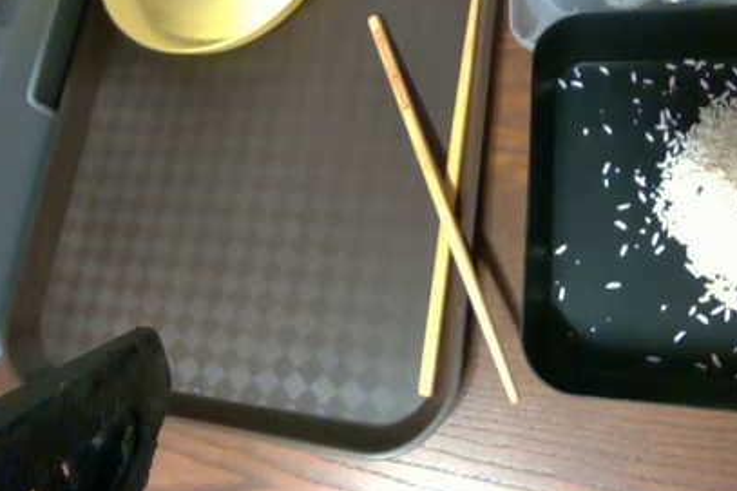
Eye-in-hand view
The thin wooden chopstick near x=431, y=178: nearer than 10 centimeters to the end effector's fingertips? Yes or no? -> No
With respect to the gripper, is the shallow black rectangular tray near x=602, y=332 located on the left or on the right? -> right
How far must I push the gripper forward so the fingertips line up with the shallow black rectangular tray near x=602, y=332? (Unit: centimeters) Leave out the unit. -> 16.5
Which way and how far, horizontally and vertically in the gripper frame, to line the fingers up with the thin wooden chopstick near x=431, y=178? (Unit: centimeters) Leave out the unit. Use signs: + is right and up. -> [-1.1, -7.1]
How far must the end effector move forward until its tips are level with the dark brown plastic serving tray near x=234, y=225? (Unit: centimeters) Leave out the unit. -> 24.3
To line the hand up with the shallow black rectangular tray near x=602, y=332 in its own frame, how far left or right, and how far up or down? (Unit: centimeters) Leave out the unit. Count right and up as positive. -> [7.6, -12.7]
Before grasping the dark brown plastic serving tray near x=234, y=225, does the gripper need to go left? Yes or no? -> Yes
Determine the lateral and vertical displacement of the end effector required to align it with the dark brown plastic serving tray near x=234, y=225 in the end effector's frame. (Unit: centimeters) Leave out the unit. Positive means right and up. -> [-13.5, -11.1]
